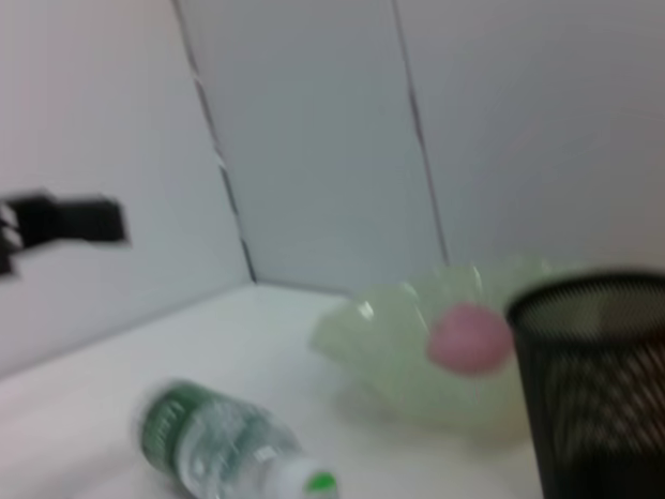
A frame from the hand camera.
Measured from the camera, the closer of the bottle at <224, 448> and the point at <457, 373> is the bottle at <224, 448>.
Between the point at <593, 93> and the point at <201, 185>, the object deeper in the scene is the point at <201, 185>.
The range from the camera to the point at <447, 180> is 0.582m.
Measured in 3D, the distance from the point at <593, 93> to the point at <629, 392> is 0.260m.
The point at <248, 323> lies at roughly 0.749m from the camera.
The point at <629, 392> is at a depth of 0.257m.
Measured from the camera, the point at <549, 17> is 0.455m away.
